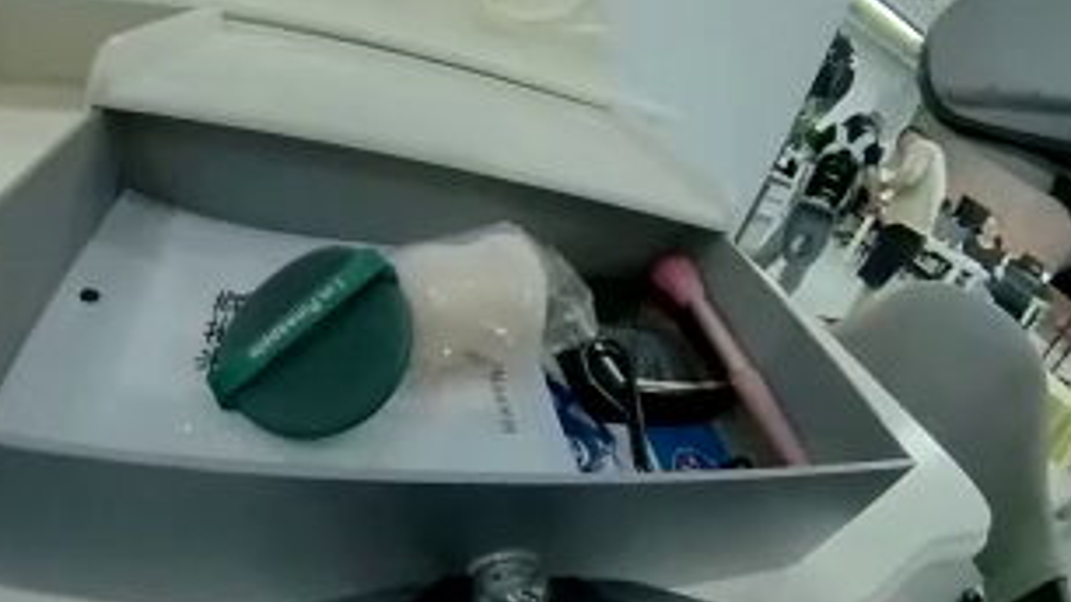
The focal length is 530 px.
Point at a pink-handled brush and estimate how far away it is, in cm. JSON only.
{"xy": [736, 362], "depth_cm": 18.3}
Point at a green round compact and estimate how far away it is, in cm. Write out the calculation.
Position in the image: (309, 348)
Endpoints: (213, 397), (407, 300)
Size in pixels = sqrt((407 - 213)^2 + (397 - 300)^2) = 217 px
Real size ≈ 5.9 cm
Depth = focal length * real size / size in pixels = 530 * 5.9 / 217 = 14.4 cm
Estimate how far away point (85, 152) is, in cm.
13.9
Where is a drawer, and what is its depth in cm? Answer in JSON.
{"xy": [369, 481], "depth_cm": 9.6}
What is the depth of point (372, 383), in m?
0.138
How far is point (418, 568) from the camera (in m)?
0.111
